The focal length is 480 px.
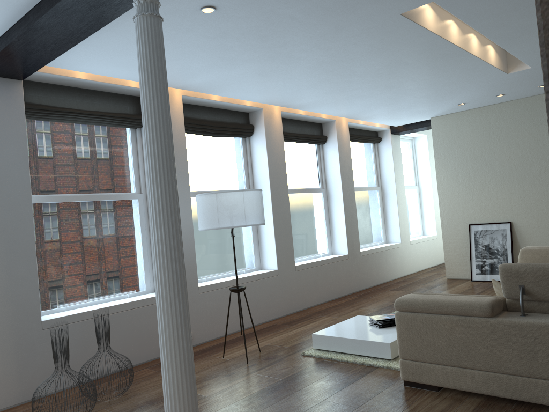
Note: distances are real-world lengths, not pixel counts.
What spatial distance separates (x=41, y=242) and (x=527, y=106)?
7378 millimetres

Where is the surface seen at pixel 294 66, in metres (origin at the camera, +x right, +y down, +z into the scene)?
(0.21, -1.48, 5.05)

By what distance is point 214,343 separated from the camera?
18.5ft

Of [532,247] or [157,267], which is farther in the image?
[532,247]

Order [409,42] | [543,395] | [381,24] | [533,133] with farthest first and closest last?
[533,133] → [409,42] → [381,24] → [543,395]

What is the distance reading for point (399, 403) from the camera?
3443 mm

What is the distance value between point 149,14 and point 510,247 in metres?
7.25

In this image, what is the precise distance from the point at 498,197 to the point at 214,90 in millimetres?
5287

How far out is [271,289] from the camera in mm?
6652

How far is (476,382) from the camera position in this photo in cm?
337

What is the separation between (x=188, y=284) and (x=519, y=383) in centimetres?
360

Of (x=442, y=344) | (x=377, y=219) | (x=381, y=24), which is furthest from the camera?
(x=377, y=219)

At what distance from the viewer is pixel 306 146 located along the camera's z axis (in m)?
8.15

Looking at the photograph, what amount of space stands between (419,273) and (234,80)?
20.7 ft

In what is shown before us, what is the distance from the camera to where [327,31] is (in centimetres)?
415

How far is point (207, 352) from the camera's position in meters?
5.29

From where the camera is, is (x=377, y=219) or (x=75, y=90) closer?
(x=75, y=90)

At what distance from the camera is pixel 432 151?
36.6 feet

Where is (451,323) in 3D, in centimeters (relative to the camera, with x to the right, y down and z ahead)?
(129, 86, 348)

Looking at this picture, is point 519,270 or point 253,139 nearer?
point 519,270

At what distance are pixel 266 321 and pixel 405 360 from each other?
3031 millimetres

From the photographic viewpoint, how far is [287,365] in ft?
15.0

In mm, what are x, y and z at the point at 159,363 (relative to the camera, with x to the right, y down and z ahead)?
(-1209, 1661, 5000)
